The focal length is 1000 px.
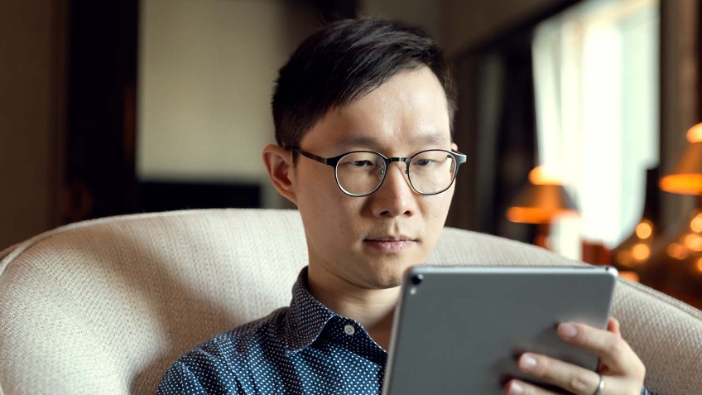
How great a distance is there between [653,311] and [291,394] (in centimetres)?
50

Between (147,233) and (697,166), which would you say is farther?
(697,166)

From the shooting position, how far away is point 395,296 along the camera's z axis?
118cm

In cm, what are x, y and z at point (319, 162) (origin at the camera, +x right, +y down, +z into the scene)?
(-3, -4, 109)

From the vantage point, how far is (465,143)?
24.6ft

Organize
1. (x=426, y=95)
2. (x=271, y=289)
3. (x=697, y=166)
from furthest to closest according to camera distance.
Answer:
(x=697, y=166) → (x=271, y=289) → (x=426, y=95)

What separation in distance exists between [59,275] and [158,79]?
533 centimetres

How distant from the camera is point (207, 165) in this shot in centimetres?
636

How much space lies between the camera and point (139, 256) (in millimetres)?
1249

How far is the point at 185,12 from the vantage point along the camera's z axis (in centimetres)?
635

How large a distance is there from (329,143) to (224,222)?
317 mm

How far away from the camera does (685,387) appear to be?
120 cm

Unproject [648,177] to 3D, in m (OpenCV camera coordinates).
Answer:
(1.14, -0.08, 3.85)

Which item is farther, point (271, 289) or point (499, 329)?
point (271, 289)

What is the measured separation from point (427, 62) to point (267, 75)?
17.3 feet

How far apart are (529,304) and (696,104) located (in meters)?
3.55

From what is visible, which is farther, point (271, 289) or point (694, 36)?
point (694, 36)

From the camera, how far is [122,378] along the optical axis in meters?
1.10

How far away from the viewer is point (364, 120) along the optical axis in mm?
1079

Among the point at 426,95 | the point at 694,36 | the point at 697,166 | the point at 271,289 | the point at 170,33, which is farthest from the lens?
the point at 170,33

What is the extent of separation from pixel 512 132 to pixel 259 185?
6.22 feet

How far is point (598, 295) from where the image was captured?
0.83m

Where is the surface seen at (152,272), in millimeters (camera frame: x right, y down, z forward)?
(-246, 93, 1244)
